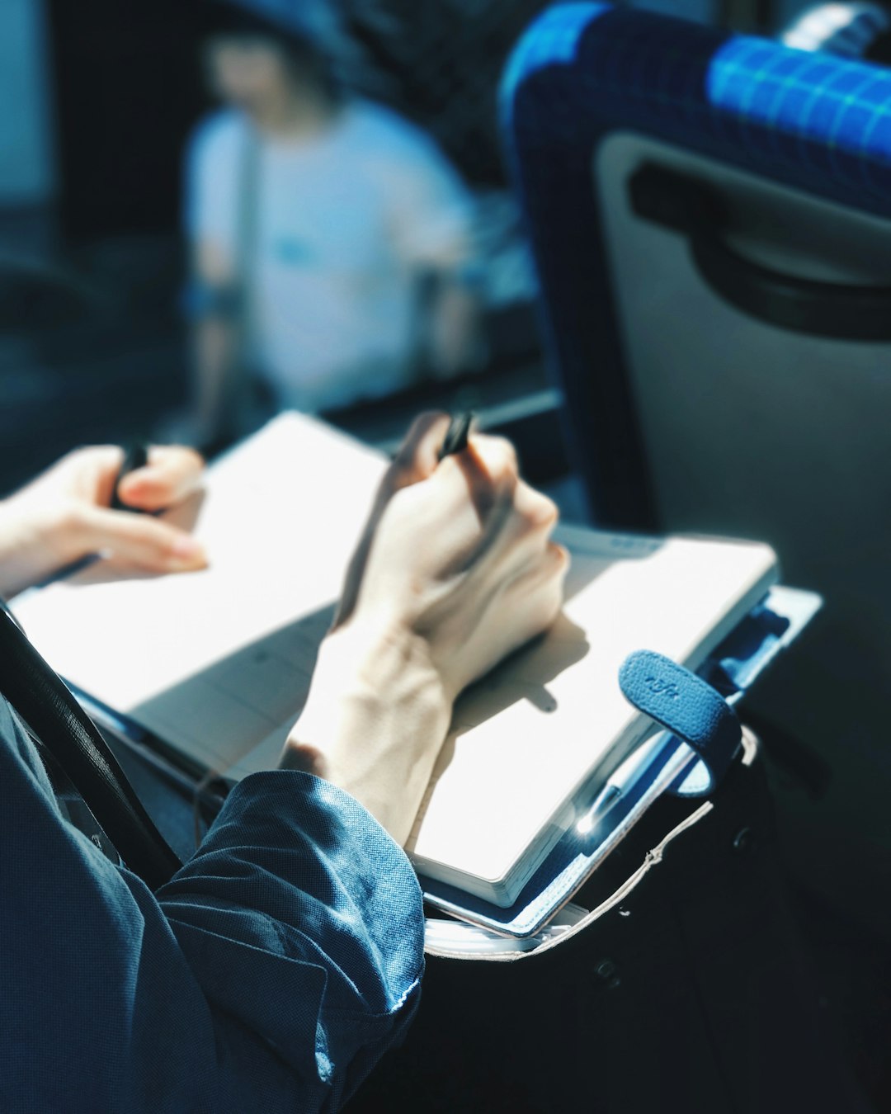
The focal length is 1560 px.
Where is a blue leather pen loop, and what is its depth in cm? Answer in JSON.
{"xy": [684, 715], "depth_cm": 49.6}
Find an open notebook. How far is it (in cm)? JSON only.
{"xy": [282, 615], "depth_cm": 60.1}
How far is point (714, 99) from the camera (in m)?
0.545
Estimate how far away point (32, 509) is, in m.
0.620
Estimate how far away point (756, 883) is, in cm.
52.6
